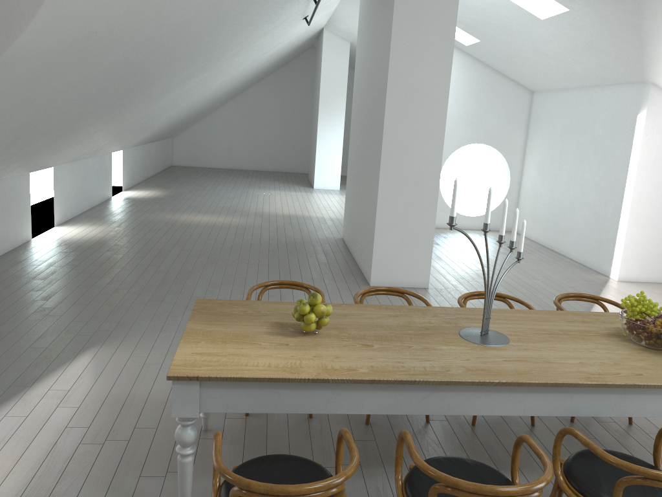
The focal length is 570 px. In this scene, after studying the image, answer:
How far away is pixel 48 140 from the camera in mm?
6352

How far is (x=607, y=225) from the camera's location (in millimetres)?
8036

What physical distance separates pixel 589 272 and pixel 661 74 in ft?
9.12

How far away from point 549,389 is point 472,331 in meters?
0.56

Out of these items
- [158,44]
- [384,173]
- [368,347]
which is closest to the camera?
[368,347]

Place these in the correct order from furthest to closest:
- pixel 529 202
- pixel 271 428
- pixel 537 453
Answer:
1. pixel 529 202
2. pixel 271 428
3. pixel 537 453

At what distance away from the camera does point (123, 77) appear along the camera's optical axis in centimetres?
573

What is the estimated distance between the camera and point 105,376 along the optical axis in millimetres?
4029

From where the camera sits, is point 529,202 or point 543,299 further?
point 529,202

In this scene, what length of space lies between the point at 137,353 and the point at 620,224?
21.1ft

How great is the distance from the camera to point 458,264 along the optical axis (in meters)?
8.06

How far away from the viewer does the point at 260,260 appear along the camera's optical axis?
24.7ft

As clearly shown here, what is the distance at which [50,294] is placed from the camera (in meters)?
5.65

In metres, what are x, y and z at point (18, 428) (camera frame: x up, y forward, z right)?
(-1.15, 3.33, -1.82)

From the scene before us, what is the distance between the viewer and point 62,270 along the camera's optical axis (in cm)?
647

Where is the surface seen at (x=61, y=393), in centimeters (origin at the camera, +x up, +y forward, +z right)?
(-106, 376, -177)

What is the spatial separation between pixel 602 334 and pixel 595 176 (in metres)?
5.81

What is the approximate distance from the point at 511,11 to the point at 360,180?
288 cm

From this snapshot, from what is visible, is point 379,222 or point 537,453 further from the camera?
point 379,222

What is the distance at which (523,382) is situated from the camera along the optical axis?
2.56m

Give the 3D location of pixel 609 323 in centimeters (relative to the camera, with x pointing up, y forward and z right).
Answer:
(-55, 344, 167)

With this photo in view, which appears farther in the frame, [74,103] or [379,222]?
[379,222]

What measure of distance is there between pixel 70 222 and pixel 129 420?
6.38 metres
